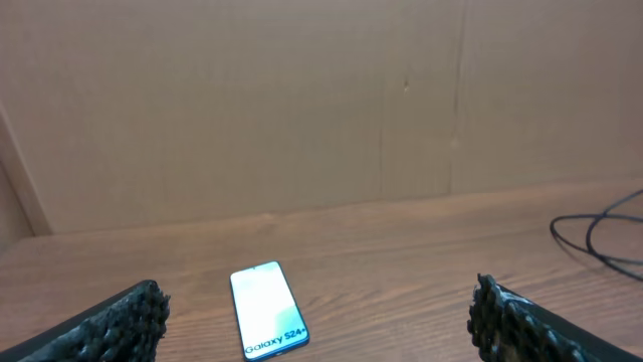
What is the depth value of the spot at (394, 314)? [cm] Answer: Roughly 40.1 centimetres
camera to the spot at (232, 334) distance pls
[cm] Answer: Roughly 39.2 centimetres
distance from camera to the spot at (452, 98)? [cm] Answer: Roughly 61.6 centimetres
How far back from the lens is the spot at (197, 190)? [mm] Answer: Roughly 643 millimetres
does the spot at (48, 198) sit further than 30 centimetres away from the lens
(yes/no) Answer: Yes
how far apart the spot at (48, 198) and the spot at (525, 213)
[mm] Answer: Roughly 902 millimetres
